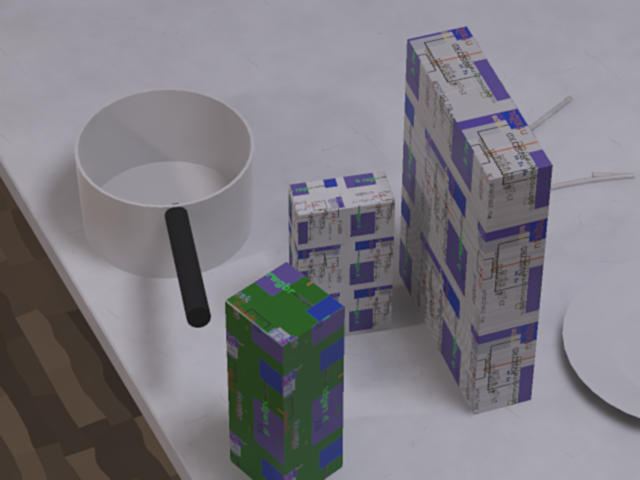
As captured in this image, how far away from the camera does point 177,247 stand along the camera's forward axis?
2.208 meters

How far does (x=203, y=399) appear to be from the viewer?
221.7 cm

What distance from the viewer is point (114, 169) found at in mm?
2419

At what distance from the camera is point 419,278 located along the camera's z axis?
89.34 inches

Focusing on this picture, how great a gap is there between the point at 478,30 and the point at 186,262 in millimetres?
559

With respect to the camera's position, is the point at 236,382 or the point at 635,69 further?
the point at 635,69

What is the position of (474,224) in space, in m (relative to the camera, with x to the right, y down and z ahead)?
(0.130, -0.013, 2.071)

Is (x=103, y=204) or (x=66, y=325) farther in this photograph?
(x=66, y=325)

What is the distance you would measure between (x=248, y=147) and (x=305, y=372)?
14.94 inches

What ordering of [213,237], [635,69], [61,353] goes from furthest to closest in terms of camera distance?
[61,353] > [635,69] > [213,237]

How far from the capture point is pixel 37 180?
2.427 metres

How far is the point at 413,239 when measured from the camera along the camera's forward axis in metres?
2.259

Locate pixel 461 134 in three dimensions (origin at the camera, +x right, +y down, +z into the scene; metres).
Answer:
(0.118, -0.088, 2.049)

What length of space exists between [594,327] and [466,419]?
0.161 meters

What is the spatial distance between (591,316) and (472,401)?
6.23 inches

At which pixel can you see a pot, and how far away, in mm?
(167, 169), 2433 mm

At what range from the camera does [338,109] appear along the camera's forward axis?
2.506 m

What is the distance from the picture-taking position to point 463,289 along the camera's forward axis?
2.144 metres
